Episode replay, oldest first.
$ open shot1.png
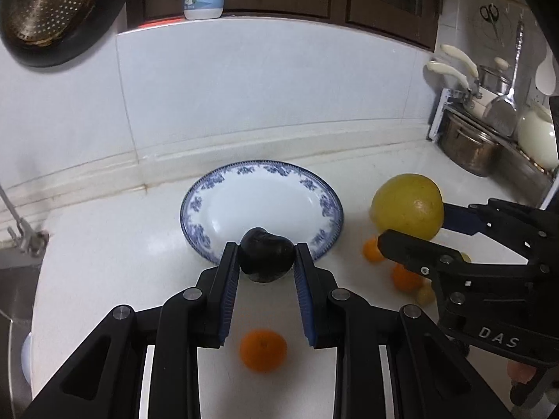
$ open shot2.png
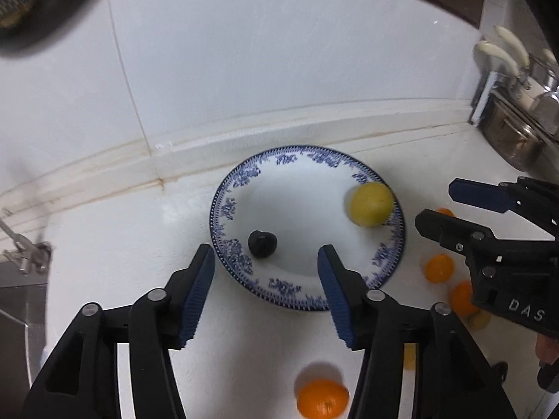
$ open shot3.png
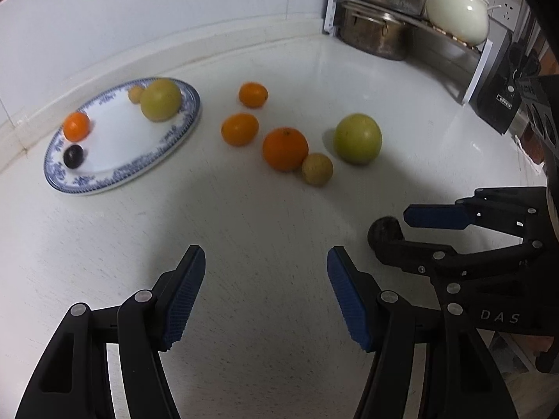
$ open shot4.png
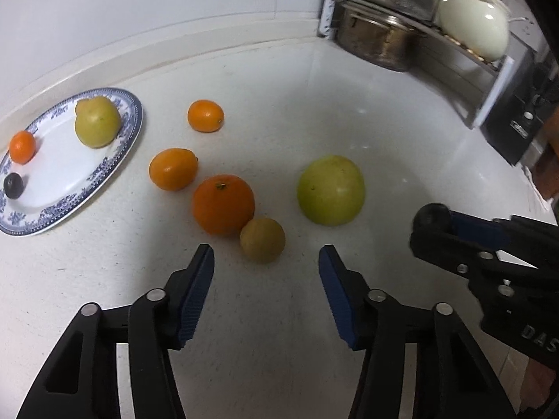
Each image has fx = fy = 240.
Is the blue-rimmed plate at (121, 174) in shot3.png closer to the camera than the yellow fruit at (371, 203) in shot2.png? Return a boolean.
true
